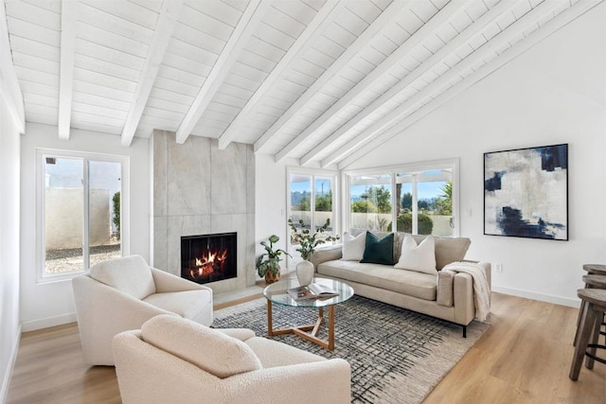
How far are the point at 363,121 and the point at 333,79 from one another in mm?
1315

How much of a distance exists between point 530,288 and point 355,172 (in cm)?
330

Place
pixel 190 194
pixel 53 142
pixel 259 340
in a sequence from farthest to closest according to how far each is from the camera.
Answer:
pixel 190 194
pixel 53 142
pixel 259 340

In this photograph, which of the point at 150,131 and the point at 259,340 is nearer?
the point at 259,340

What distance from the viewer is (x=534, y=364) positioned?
90.0 inches

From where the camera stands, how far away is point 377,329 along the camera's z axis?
2.92m

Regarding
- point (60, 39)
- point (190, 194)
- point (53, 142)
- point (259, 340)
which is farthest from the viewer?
point (190, 194)

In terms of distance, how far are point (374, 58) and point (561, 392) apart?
3.39 meters

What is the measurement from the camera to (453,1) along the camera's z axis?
8.97 ft

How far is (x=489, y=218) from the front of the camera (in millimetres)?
4105

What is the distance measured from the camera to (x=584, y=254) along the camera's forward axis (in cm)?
342

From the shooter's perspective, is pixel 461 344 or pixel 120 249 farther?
pixel 120 249

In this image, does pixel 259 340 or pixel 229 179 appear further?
pixel 229 179

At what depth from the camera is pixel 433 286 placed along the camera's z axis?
2.96 meters

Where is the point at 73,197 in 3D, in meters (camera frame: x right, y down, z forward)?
(-2.69, -0.06, 3.39)

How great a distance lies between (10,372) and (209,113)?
301 cm

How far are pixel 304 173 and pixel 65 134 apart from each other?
140 inches

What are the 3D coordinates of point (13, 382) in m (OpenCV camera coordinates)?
(-2.13, 1.33, 2.13)

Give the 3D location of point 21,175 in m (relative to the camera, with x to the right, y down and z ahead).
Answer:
(-2.91, -0.27, 2.99)

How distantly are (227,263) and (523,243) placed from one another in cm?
413

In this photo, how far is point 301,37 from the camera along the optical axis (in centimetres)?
269

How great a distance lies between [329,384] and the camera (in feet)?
4.17

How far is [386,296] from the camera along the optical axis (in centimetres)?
331
